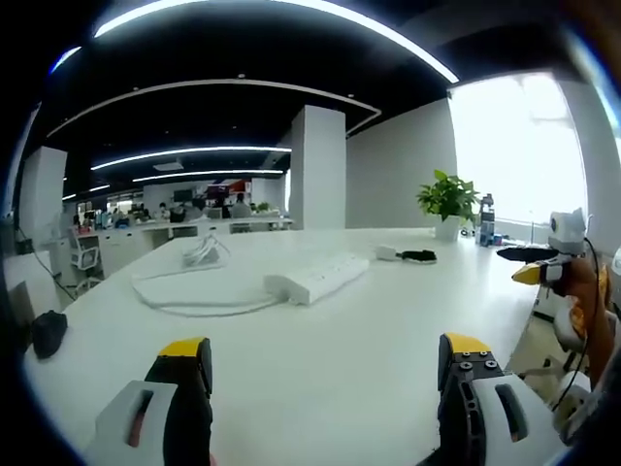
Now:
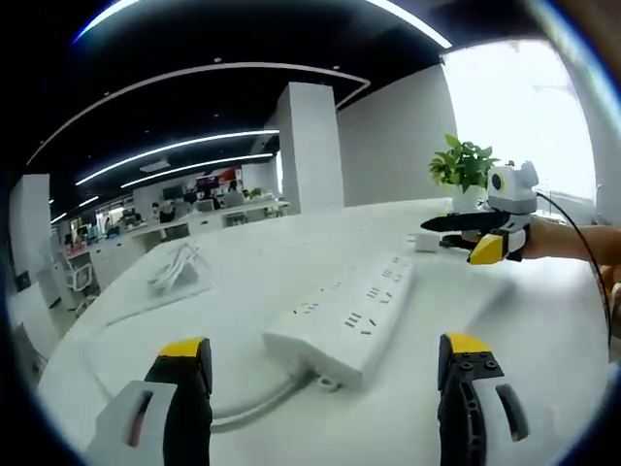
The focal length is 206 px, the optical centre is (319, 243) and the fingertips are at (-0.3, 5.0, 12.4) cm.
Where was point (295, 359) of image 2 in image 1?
[278, 290]
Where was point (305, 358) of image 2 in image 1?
[284, 289]
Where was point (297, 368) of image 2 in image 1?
[279, 294]
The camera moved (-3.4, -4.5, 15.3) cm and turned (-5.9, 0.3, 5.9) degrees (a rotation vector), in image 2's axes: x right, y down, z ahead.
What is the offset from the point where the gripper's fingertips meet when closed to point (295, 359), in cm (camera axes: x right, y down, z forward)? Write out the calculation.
Same point in image 1: (278, 290)
Lens distortion: too large to triangulate
Estimated depth ≈ 13.7 cm
Right of the camera ≈ -1.9 cm
Down from the camera ≈ 8.7 cm
From the fingertips = (right, down, depth) − fingertips = (-1.9, 8.7, 13.7) − (-0.3, 5.0, 12.4) = (-1.6, 3.7, 1.3) cm
Between the fingers? no
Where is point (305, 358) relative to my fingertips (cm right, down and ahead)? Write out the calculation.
Same point in image 1: (284, 289)
Lens distortion: too large to triangulate
Estimated depth ≈ 13.2 cm
Right of the camera ≈ -1.1 cm
Down from the camera ≈ 8.3 cm
From the fingertips = (right, down, depth) − fingertips = (-1.1, 8.3, 13.2) − (-0.3, 5.0, 12.4) = (-0.8, 3.3, 0.8) cm
Between the fingers? no
